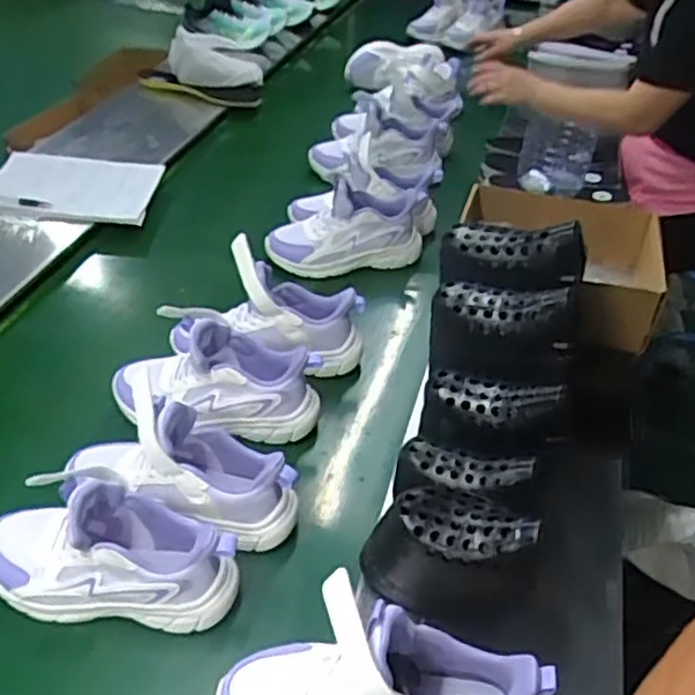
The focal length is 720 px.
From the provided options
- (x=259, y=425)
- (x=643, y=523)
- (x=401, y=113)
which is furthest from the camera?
(x=401, y=113)

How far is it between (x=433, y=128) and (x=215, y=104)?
1.691ft

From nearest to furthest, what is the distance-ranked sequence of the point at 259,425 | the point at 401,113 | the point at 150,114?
the point at 259,425 → the point at 401,113 → the point at 150,114

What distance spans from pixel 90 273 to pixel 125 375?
30.0 cm

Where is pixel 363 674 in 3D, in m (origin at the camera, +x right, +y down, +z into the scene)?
(0.010, 0.219, 0.480)

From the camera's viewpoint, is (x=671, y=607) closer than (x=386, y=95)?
Yes

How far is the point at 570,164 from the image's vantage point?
1.099m

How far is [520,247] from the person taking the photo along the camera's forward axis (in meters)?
0.763

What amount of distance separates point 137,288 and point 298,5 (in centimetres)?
112.9

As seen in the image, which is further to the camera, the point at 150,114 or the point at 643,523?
the point at 150,114

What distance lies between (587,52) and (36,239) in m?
1.286

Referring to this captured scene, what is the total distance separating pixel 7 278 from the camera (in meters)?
1.070

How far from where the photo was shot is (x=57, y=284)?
40.74 inches

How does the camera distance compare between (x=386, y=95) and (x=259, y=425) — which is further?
(x=386, y=95)

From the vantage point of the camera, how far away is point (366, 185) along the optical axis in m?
1.102

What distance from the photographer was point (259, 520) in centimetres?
69.7

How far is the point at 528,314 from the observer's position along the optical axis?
70.6cm

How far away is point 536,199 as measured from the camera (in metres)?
1.027

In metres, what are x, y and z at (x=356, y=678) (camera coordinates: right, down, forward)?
(0.006, 0.224, 0.487)

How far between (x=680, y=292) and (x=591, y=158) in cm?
99.5

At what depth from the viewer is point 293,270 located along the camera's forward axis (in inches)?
42.87

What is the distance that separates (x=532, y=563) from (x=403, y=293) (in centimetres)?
62.9

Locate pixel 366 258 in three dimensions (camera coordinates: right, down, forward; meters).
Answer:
(0.029, -0.136, 1.092)
